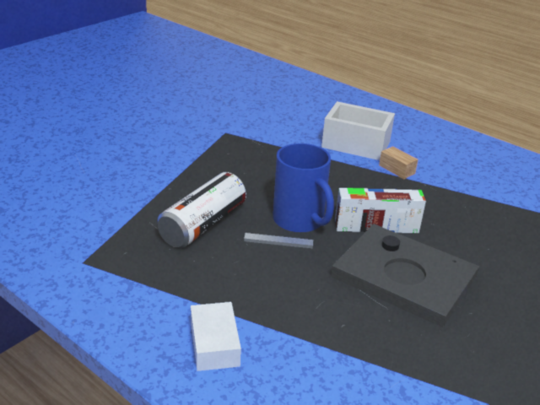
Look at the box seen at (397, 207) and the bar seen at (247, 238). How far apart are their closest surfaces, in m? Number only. 0.045
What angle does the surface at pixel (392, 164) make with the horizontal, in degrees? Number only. 90
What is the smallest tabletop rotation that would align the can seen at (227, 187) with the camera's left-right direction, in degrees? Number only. 56
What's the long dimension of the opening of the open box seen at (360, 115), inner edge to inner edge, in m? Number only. 0.085
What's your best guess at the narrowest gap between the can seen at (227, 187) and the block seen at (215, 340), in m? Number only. 0.126
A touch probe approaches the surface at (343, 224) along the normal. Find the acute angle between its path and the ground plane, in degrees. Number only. 0
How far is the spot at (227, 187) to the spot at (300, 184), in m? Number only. 0.105
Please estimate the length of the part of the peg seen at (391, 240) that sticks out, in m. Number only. 0.009
